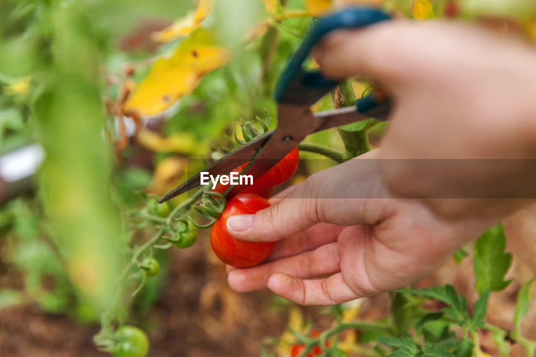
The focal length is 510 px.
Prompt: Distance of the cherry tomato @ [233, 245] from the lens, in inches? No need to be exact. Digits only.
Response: 12

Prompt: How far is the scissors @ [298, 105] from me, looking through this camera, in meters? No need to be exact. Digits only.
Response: 0.24

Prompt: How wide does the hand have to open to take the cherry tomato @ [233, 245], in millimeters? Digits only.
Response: 40

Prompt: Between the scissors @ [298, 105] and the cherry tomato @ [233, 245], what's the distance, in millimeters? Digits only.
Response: 103

